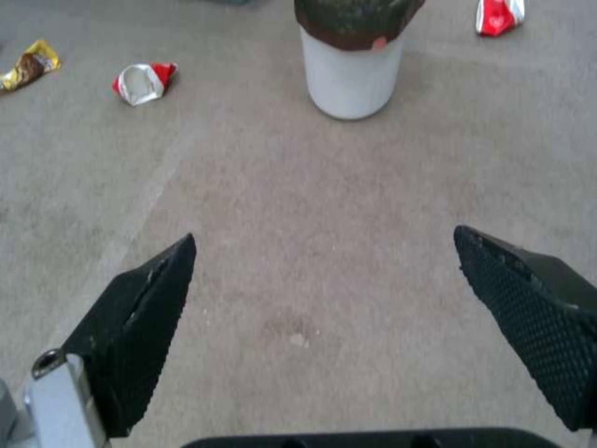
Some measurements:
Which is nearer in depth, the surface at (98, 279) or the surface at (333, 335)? the surface at (333, 335)
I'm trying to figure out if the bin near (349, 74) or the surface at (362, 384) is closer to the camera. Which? the surface at (362, 384)
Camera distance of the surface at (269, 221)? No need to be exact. 0.59 m
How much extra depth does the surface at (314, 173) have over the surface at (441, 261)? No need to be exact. 0.12 m
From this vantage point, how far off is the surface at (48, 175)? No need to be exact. 0.71 m
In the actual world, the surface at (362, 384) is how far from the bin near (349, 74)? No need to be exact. 0.45 m
